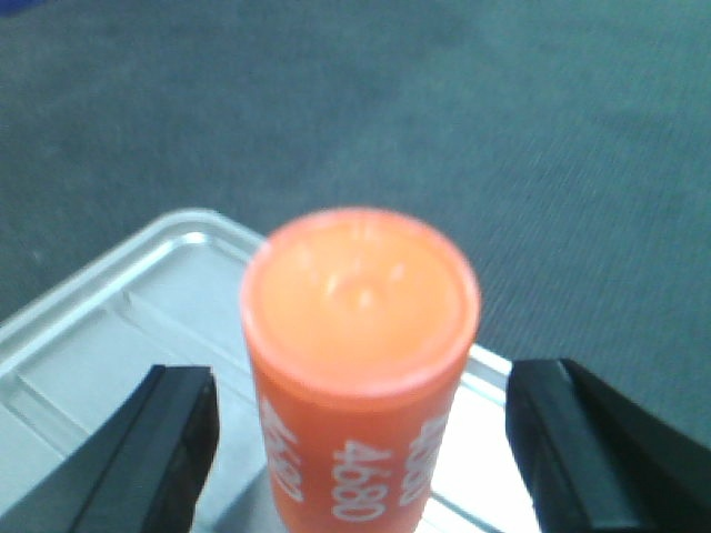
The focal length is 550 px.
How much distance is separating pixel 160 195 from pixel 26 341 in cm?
8.5

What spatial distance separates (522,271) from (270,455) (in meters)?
0.137

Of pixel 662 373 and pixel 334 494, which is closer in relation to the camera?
pixel 334 494

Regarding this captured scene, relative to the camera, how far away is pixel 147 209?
0.239m

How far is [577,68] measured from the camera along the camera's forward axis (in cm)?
35.2

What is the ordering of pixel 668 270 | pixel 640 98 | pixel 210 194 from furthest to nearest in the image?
pixel 640 98, pixel 210 194, pixel 668 270

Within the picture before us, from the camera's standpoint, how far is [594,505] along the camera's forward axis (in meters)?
0.074

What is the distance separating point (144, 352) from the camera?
18.5 cm

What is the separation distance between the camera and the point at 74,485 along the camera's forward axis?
7.5 centimetres

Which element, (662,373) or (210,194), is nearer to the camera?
(662,373)

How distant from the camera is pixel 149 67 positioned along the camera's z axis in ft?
1.090

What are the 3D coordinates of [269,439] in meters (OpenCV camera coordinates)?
(-0.017, 0.038, 0.111)

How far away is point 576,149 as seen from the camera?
0.284 m

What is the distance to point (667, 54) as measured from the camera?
1.214 ft

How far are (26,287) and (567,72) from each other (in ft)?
1.036

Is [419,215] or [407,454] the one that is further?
[419,215]

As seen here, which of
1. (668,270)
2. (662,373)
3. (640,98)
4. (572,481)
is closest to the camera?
(572,481)

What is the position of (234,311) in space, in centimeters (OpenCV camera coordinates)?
(-4.3, 2.3, 19.9)

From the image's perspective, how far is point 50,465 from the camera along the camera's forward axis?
0.157m

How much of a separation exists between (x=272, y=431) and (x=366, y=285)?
34 mm

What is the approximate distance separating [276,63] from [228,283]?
7.28 inches

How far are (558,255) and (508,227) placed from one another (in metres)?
0.024

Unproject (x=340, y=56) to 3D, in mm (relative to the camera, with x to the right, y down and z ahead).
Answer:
(-10, -122, 352)
